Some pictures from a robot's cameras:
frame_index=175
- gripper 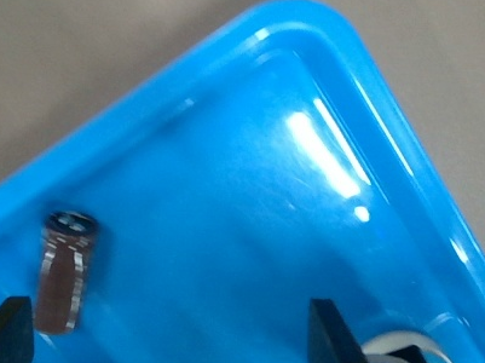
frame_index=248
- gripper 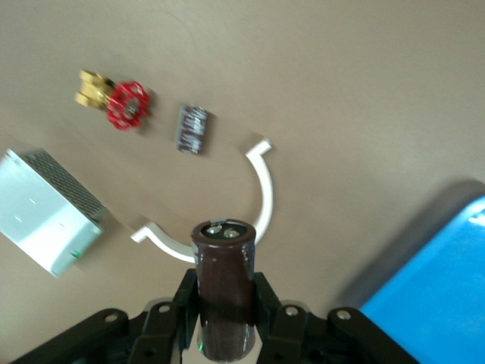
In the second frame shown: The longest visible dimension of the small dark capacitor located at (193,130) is 49mm.
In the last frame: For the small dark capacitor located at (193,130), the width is 29mm.
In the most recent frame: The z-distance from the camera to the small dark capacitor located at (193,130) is 306mm.
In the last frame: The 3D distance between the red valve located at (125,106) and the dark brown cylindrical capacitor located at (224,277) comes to 232mm.
